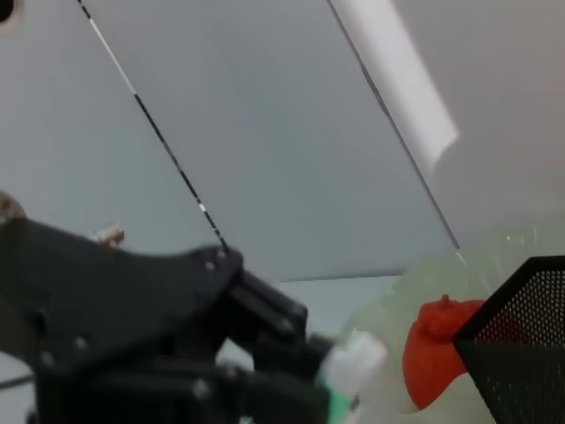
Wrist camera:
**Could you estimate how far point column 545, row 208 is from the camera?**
It's roughly 60.4 cm from the lens.

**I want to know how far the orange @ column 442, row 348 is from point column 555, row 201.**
My estimate is 18.1 cm.

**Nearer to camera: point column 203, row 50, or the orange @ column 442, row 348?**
The orange @ column 442, row 348.

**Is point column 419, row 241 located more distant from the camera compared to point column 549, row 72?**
yep

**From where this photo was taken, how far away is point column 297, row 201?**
I'd estimate 85.0 cm.

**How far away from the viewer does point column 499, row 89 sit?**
Maybe 57.3 cm.

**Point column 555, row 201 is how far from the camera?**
Around 59.2 cm.

